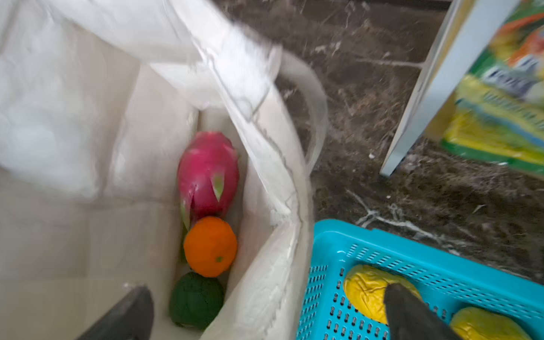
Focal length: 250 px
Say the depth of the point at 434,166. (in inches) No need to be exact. 13 in.
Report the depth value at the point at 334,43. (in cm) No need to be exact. 41 cm.
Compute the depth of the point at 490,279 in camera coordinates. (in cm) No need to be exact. 21 cm.
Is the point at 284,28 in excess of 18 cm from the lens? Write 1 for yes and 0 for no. 1
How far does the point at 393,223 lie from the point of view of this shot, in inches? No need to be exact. 13 in.
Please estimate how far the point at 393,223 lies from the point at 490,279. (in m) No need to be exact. 0.13 m.
